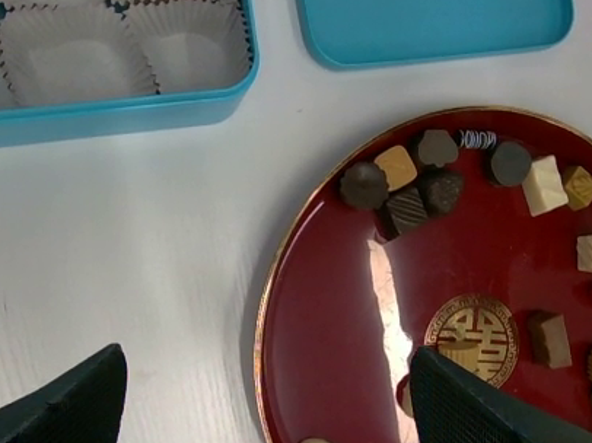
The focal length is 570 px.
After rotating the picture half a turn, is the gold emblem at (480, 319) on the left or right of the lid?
Left
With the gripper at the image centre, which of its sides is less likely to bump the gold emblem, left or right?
Left
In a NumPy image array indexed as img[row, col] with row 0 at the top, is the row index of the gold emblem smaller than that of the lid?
No
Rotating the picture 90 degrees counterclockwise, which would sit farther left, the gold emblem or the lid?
The lid
